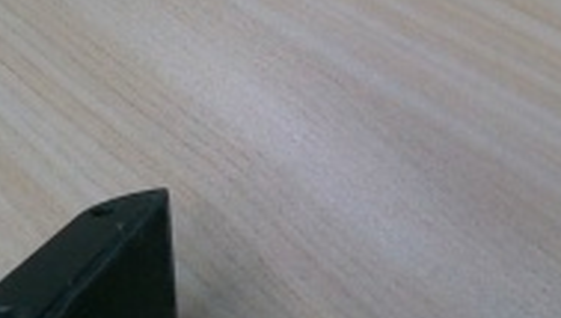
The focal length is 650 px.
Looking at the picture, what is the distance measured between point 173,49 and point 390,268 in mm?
63

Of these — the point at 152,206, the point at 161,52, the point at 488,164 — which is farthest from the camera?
the point at 161,52

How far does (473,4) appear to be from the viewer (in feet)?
0.437

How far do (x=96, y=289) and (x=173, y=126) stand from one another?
0.191ft

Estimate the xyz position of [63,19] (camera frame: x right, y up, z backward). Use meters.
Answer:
(-0.044, 0.029, -0.142)

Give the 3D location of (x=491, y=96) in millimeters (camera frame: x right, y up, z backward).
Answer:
(41, 12, -121)

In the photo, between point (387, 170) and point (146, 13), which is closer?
point (387, 170)

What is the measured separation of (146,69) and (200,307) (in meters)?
0.051

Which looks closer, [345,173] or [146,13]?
[345,173]

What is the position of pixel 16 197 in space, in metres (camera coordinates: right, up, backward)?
(-0.046, -0.007, -0.121)

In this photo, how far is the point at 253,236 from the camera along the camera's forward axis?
0.112 meters

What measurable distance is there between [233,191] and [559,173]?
5.9cm

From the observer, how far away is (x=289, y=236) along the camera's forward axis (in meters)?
0.111

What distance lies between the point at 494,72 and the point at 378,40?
0.079ft

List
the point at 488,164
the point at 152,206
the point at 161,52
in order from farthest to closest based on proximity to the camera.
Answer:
the point at 161,52
the point at 488,164
the point at 152,206

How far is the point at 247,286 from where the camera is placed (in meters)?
0.107

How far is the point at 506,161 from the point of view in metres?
0.114

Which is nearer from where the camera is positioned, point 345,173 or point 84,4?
point 345,173

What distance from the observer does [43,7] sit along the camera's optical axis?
0.144 metres

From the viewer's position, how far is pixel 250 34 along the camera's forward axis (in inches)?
5.30

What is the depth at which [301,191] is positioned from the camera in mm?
115

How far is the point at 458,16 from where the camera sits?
0.132 m

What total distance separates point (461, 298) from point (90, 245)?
0.058 metres
